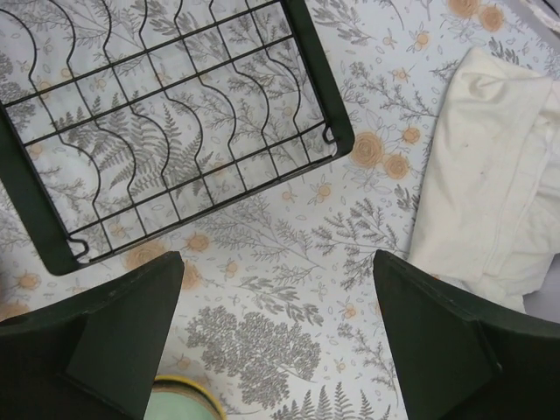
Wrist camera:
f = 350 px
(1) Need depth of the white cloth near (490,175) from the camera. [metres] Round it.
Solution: 0.37 m
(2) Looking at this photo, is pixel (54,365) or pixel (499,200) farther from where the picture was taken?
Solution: pixel (499,200)
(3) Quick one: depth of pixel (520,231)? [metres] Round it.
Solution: 0.38 m
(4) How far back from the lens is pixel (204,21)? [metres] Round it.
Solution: 0.35 m
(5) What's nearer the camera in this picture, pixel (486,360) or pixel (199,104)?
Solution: pixel (486,360)
